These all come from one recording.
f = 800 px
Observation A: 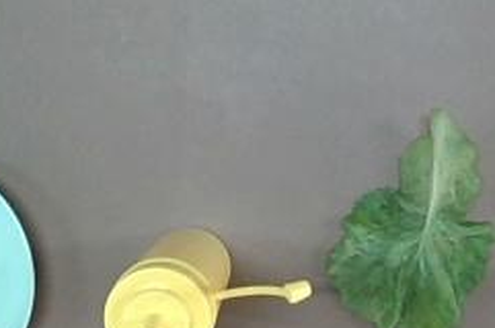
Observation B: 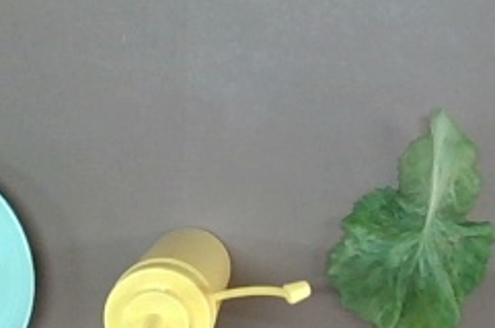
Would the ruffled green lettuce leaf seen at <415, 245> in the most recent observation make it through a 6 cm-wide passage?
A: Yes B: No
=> B: No
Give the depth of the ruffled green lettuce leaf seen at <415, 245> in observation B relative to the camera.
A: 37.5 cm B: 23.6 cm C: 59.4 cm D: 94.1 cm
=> C: 59.4 cm
